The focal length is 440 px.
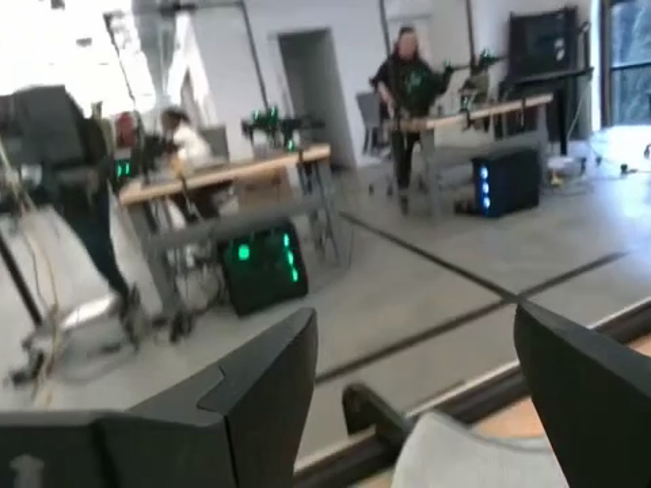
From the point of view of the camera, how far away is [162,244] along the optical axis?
2.59 m

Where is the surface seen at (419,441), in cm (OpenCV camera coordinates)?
(6.6, 13.8, 29.9)

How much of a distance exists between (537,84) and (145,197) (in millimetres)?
3116

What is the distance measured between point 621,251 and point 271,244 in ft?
6.59

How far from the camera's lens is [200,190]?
2764mm

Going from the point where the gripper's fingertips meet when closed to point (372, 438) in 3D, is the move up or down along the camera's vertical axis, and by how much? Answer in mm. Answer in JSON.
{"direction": "down", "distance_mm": 129}

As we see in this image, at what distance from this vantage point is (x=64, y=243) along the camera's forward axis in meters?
3.77

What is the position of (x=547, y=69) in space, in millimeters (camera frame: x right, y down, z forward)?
(1896, -1495, 3572)

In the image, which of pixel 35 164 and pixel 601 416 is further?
pixel 35 164

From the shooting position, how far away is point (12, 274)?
9.472 ft

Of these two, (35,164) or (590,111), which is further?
(590,111)

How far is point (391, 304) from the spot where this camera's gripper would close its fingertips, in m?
2.29

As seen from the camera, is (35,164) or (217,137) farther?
(217,137)

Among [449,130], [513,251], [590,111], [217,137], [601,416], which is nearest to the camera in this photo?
[601,416]

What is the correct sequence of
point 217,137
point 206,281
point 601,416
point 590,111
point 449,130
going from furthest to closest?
point 590,111 > point 449,130 > point 217,137 > point 206,281 > point 601,416

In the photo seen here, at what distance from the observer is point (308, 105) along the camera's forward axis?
17.612 ft

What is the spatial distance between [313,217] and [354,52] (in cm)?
296.0

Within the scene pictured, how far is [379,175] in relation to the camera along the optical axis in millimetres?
5361

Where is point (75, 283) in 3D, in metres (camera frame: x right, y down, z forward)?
(-1.972, 0.319, 3.697)

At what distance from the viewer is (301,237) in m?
3.29

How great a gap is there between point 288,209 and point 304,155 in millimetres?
349

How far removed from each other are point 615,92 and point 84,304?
570.4 centimetres

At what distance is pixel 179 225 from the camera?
110.16 inches

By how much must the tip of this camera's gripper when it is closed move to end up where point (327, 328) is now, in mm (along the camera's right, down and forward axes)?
(-7, 417, 2169)

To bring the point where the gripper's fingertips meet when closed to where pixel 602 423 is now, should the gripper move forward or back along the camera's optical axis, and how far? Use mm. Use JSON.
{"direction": "back", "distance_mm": 41}

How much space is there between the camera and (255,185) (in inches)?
125.27

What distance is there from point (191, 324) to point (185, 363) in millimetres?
462
